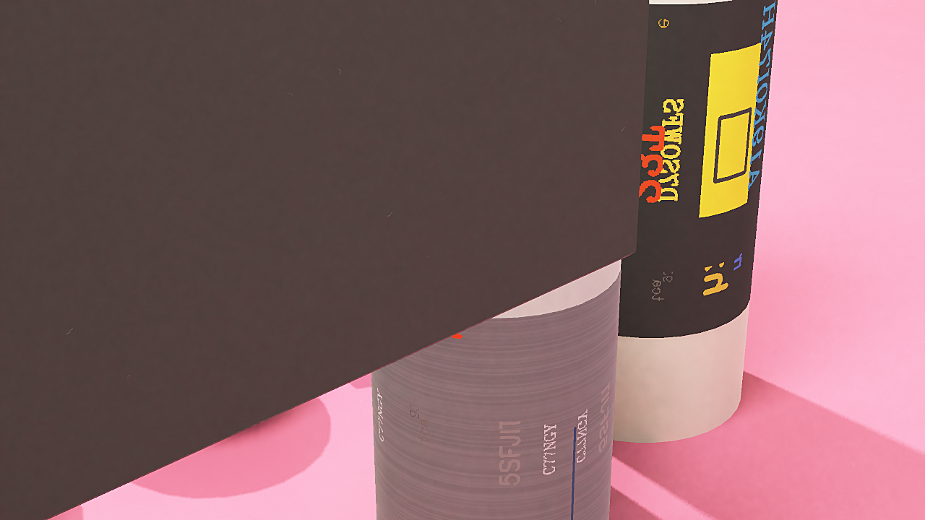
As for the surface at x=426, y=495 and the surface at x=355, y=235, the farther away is the surface at x=426, y=495.
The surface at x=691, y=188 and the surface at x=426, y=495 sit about 15.1 cm from each other.
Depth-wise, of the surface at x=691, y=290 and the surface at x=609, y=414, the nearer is the surface at x=609, y=414.
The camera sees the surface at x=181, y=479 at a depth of 45.1 cm.
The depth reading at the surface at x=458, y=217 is 23.7 cm.
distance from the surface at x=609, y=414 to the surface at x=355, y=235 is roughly 13.2 cm
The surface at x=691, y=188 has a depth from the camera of 43.1 cm.
